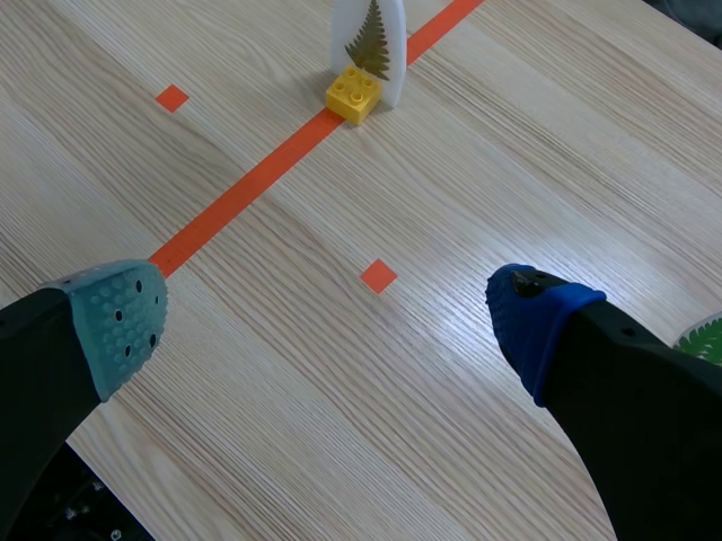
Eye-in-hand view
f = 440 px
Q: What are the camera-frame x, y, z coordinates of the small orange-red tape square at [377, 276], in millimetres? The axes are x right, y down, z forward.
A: (7, 6, 314)
